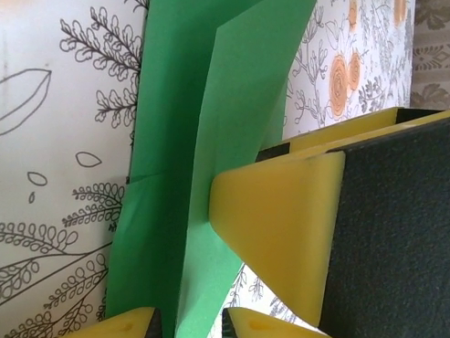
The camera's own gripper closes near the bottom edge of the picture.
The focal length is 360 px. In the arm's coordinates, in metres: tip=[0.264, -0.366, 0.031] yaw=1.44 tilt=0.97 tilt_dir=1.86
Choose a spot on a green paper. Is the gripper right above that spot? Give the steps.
Green paper: pixel (256, 45)
Where the gripper would land: (166, 314)
Gap right in the picture ≈ 0.025 m
Gap up in the picture ≈ 0.075 m
Picture right, in the arm's axes = (cos(yaw), sin(yaw)) = (cos(1.44), sin(1.44)) = (0.130, 0.991)
Picture up, in the arm's axes = (-sin(yaw), cos(yaw)) = (-0.991, 0.130)
Move = gap right × picture right + gap up × picture up = 0.025 × (0.130, 0.991) + 0.075 × (-0.991, 0.130) = (-0.071, 0.035) m
Goal = tip + move = (0.264, -0.366) + (-0.071, 0.035) = (0.193, -0.331) m
Length of the move = √((-0.071)² + 0.035²) = 0.079 m
Lined up (within 0.02 m)? 0.079 ≥ 0.02, so no
